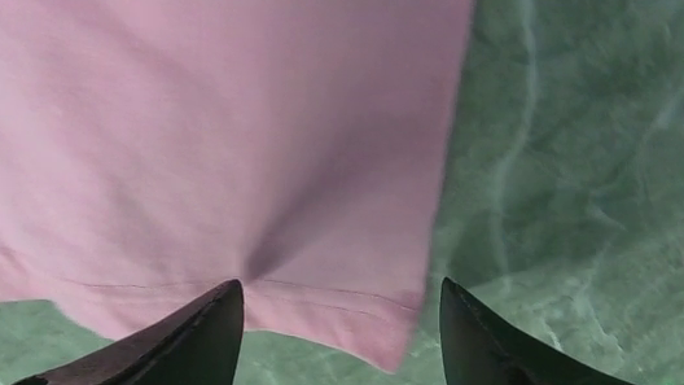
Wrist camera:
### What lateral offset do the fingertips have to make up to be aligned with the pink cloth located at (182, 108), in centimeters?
3.8 cm left

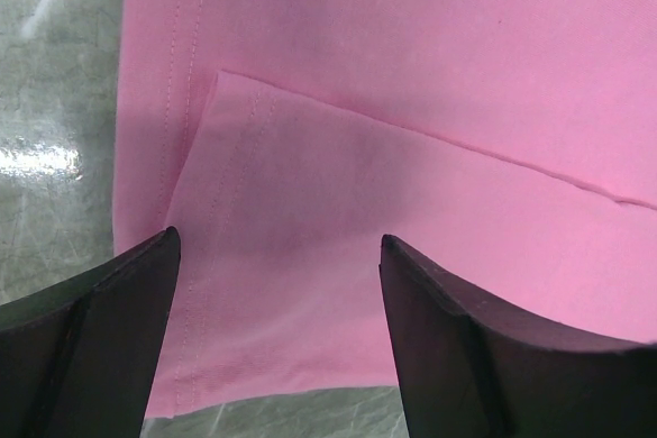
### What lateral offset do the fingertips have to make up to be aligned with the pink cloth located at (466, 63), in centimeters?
6.9 cm right

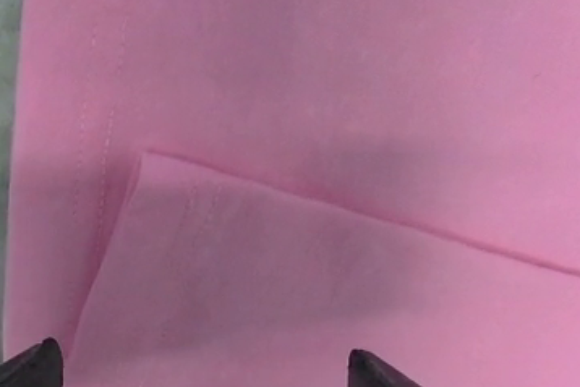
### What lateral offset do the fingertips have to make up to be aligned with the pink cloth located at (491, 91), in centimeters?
7.4 cm right

